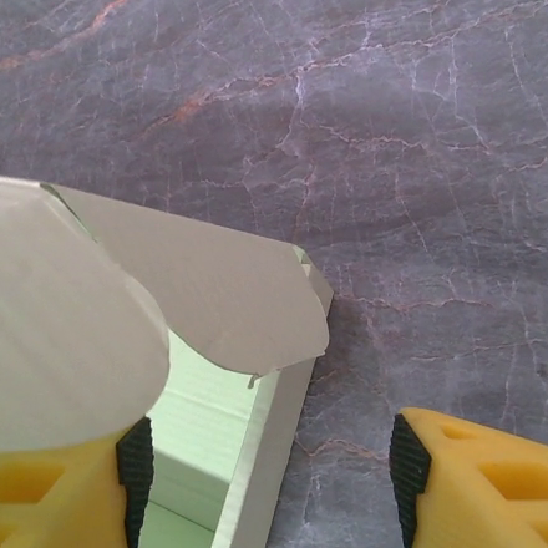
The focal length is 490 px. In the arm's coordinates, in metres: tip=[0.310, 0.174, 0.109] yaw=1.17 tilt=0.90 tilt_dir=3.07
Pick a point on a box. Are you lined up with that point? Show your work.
Box: pixel (46, 314)
Going straight down, the gripper lands at: (370, 435)
Offset right in the picture ~ -0.013 m
Offset up in the picture ~ 0.014 m
Picture right, in the arm's axes = (cos(yaw), sin(yaw)) = (cos(1.17), sin(1.17)) = (0.390, 0.921)
Picture up, in the arm's axes = (-sin(yaw), cos(yaw)) = (-0.921, 0.390)
Move = offset right * picture right + offset up * picture up = -0.013 * (0.390, 0.921) + 0.014 * (-0.921, 0.390) = (-0.018, -0.007) m
New position = tip + move = (0.310, 0.174) + (-0.018, -0.007) = (0.292, 0.167) m
Length of the move = sqrt((-0.018)**2 + (-0.007)**2) = 0.019 m
Lined up (within 0.02 m)? 0.019 < 0.02, so yes
